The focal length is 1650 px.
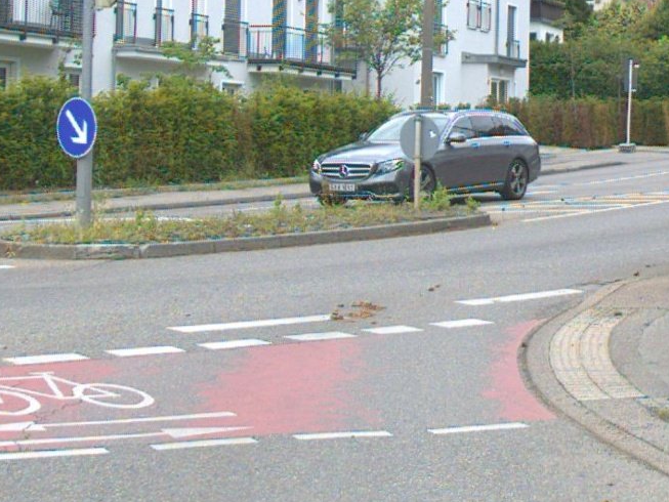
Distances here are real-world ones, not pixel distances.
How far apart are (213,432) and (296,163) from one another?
1144 inches

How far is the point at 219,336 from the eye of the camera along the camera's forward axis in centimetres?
1159

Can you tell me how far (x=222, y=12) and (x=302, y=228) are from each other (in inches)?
1135

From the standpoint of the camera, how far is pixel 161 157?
3325 centimetres

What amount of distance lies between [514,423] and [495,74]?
180 ft

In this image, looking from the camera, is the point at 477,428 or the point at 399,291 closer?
the point at 477,428

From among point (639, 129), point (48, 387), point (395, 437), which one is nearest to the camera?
point (395, 437)

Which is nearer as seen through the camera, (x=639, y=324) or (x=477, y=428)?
(x=477, y=428)

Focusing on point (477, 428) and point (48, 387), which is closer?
point (477, 428)

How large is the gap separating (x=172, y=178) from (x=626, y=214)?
1183cm

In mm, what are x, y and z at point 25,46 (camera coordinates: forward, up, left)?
(39013, 4573, 7227)

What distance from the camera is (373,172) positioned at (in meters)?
25.3

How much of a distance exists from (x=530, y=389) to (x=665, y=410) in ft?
3.34

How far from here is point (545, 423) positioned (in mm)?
8493

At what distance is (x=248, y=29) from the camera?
48716 millimetres

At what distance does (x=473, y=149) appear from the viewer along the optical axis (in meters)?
26.7

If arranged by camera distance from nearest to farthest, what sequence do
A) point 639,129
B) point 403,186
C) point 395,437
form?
point 395,437 < point 403,186 < point 639,129

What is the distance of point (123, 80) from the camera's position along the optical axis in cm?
3733

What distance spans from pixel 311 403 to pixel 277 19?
139 ft

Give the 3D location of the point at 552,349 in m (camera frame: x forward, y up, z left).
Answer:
(11.19, -0.64, -1.48)

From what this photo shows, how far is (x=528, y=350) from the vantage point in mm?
11174

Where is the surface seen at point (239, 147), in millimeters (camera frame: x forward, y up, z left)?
(35388, 2105, 2012)

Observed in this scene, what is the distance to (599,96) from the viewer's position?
67.6m
